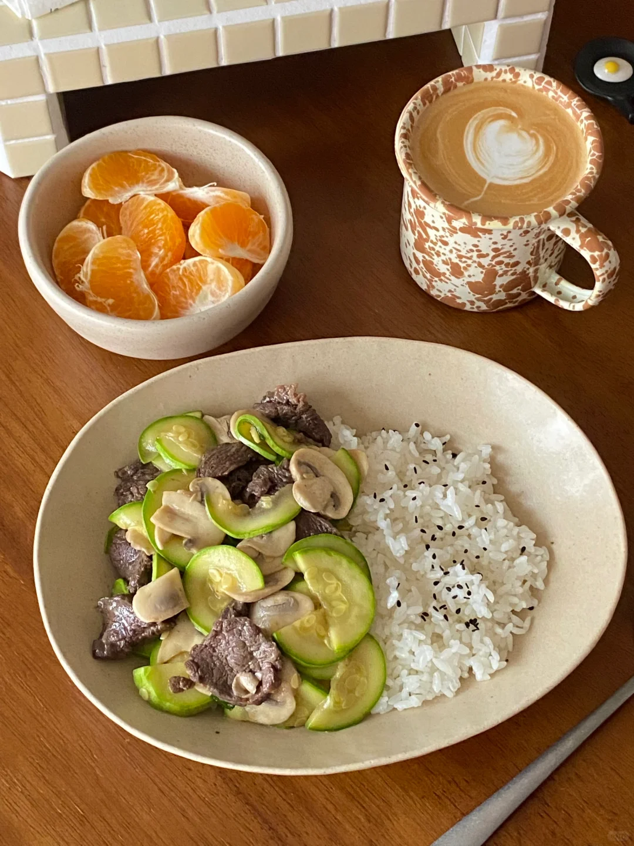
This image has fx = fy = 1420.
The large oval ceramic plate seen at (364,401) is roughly 25.0 cm across.
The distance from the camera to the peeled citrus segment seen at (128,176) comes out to 67.1 cm.
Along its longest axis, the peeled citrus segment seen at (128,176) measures 4.5 cm.
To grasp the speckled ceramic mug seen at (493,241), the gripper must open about 9.7 cm.
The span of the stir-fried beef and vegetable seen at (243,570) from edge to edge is 12.9 cm.
